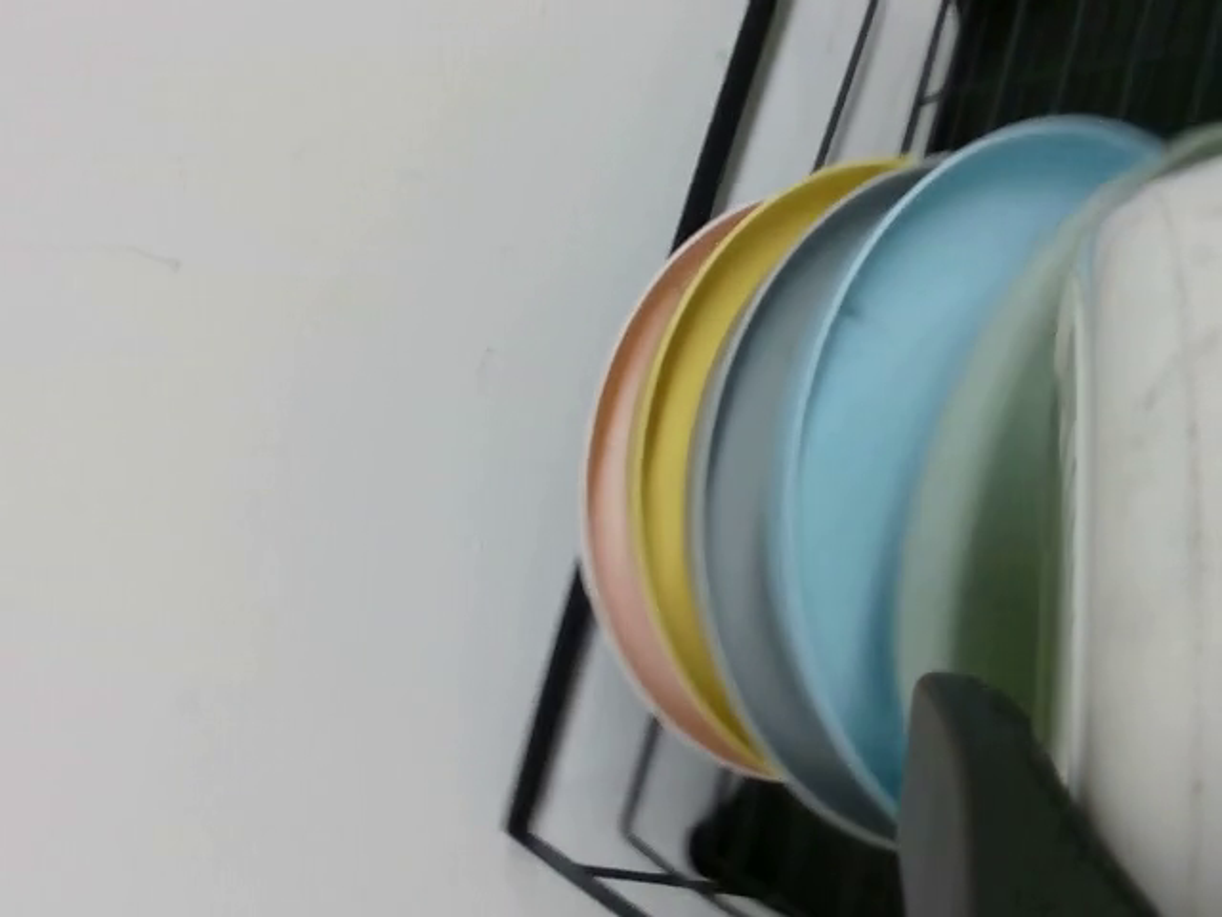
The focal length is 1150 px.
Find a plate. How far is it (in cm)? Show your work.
Position in the image: (881, 367)
Endpoints: (807, 692), (1022, 124)
Apparent size = √((1022 - 807)² + (692 - 124)²) = 607 px
Actual size ≈ 15.4 cm
Distance = focal length × actual size / apparent size = 1150 × 15.4 / 607 = 29.2 cm
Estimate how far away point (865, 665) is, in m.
0.278
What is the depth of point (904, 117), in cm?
55.8
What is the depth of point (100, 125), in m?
0.357
